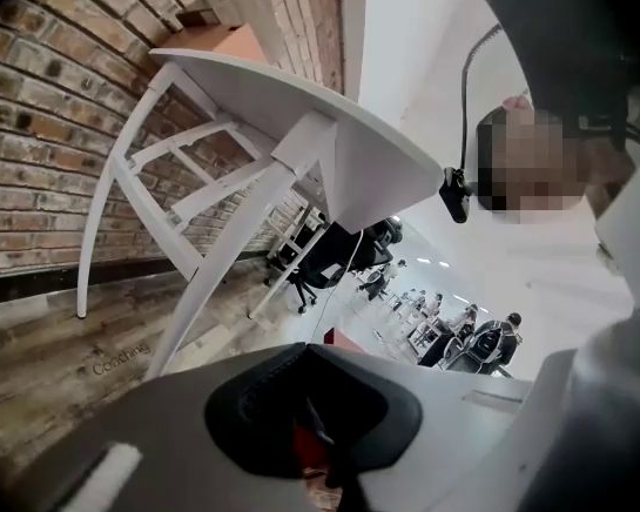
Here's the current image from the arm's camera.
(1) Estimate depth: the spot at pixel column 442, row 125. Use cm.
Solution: 208.7 centimeters
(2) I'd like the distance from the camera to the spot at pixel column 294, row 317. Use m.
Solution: 1.360 meters
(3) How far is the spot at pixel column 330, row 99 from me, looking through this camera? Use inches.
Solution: 5.0 inches
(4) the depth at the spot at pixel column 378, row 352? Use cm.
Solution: 209.2 centimeters
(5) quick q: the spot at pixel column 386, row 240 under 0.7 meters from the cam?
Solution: no
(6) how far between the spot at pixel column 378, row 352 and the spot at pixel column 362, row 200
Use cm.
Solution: 234.3 centimeters
